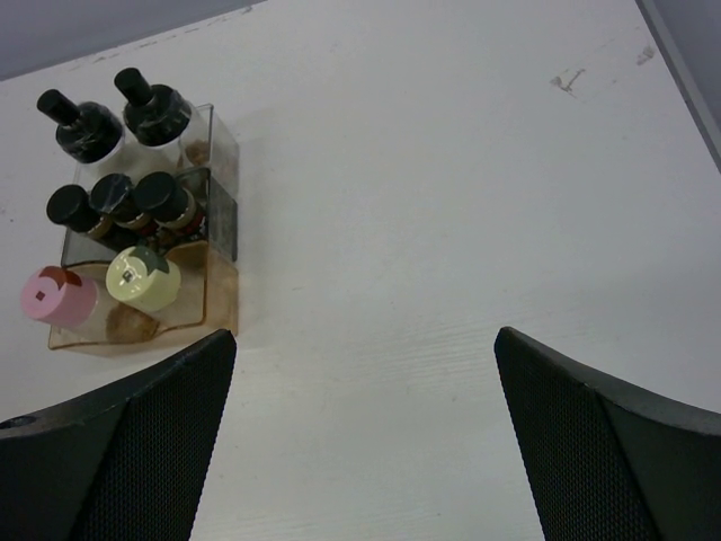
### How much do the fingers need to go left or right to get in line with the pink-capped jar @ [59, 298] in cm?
left by 25.1 centimeters

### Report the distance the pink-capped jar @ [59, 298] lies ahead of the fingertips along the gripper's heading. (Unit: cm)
13.3 centimeters

